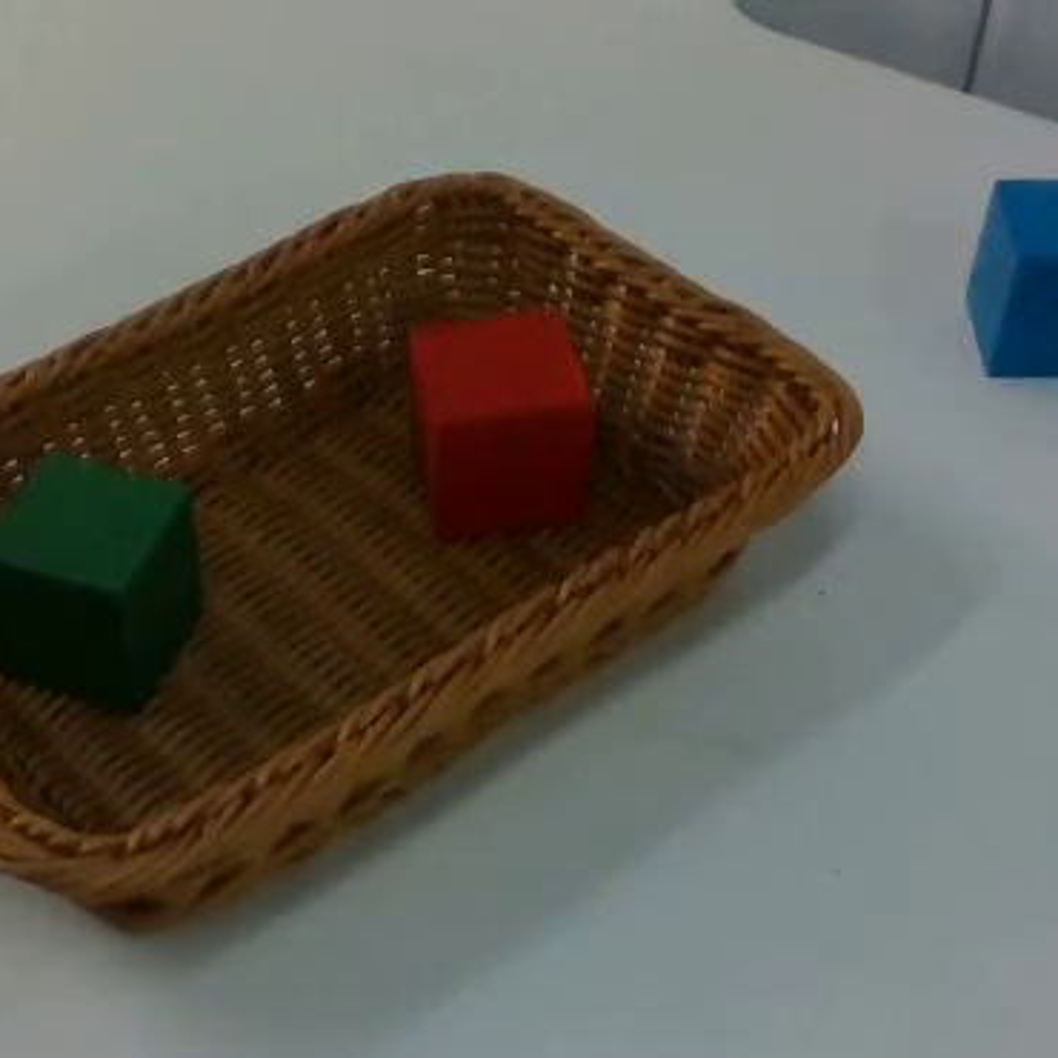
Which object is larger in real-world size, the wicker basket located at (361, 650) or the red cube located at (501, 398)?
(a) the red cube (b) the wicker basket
(b) the wicker basket
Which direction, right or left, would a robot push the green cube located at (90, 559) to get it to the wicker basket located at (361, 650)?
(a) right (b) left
(a) right
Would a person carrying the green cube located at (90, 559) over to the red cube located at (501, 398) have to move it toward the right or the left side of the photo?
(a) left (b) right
(b) right
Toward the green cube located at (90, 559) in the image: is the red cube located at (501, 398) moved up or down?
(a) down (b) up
(a) down
